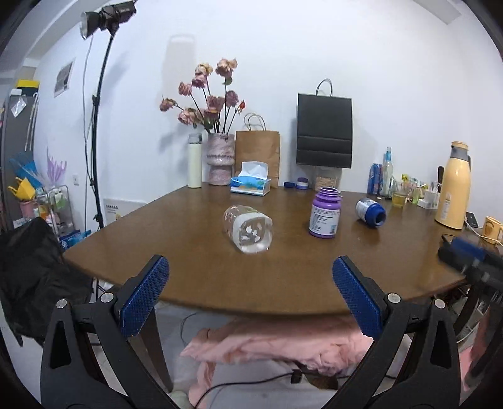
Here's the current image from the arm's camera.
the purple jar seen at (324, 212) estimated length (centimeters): 10.5
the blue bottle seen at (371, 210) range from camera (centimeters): 42.9
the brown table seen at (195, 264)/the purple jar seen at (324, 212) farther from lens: purple jar
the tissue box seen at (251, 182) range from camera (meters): 0.723
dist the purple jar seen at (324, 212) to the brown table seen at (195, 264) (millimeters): 259
